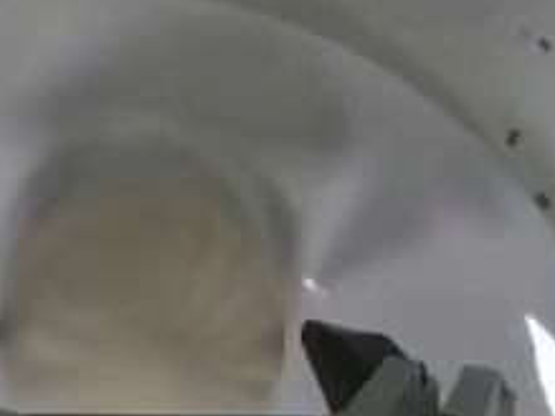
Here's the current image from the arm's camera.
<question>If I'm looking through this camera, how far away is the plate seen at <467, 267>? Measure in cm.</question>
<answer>26.1 centimetres</answer>
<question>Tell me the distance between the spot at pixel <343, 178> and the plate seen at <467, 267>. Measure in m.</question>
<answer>0.044 metres</answer>
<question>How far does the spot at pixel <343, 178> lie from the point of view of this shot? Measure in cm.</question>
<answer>25.3 centimetres</answer>
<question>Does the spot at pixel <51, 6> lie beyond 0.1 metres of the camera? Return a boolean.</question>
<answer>true</answer>
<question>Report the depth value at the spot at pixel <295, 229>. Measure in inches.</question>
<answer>10.0 inches</answer>
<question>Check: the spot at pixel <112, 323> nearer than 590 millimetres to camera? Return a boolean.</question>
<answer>true</answer>
